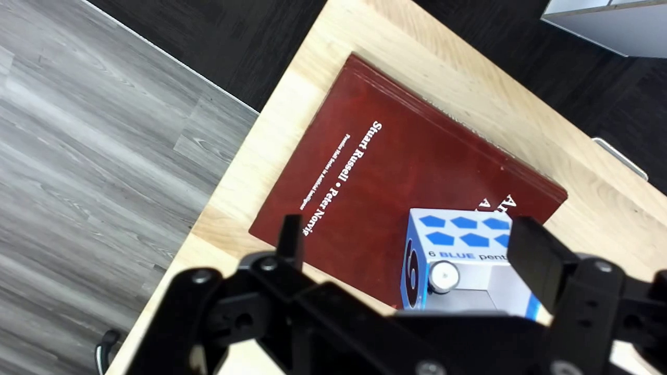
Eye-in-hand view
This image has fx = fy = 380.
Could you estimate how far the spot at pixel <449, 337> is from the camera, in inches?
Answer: 3.5 in
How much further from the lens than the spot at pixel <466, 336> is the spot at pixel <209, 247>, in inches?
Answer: 13.4 in
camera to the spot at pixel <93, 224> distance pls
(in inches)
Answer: 56.1 in
